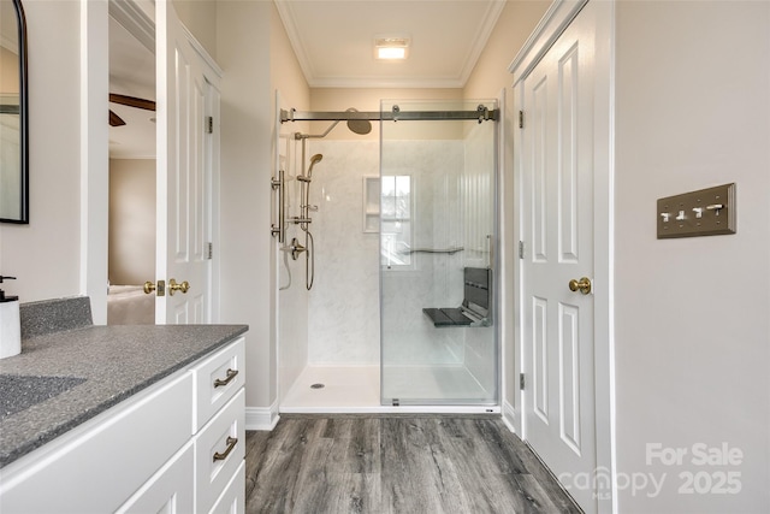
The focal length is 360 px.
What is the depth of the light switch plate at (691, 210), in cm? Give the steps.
Edge pixels: (656, 214), (735, 208)
Actual size: about 19.8 cm
Size in pixels = sqrt((735 - 656)^2 + (214 - 208)^2) = 79 px
Distance = focal length * actual size / size in pixels = 360 * 19.8 / 79 = 90.2 cm
